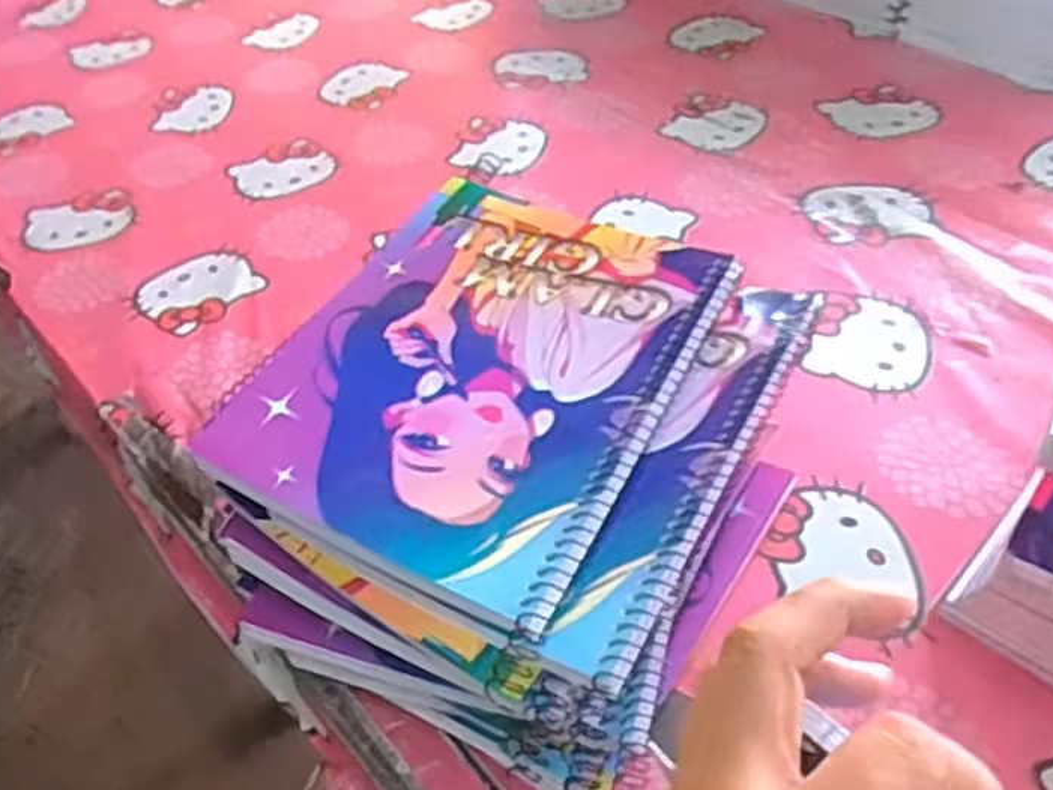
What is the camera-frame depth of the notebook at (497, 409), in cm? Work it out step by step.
Opposite edges: (548, 207), (353, 560)
Actual size parallel to the image plane ≈ 16.7 cm
Apparent size = sqrt((548 - 353)^2 + (560 - 207)^2) = 403 px
Focal length ≈ 940 px
Distance = focal length * actual size / apparent size = 940 * 16.7 / 403 = 39.0 cm
